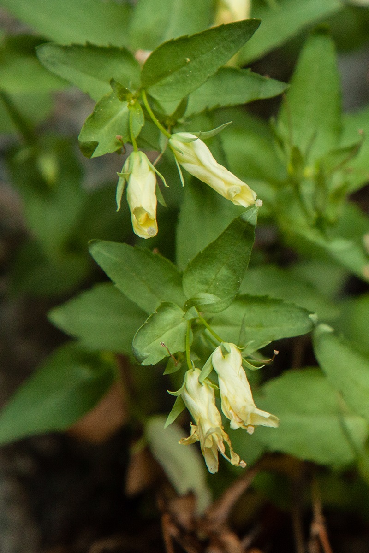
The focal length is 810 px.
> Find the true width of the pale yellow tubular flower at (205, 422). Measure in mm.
8 mm.
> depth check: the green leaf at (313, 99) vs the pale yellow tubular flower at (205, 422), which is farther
The green leaf.
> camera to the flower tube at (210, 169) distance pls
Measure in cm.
15 cm.
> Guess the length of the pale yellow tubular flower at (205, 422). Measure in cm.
2 cm.
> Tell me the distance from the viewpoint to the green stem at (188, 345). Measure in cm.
15 cm.
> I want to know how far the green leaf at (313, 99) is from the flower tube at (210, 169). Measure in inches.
3 in.
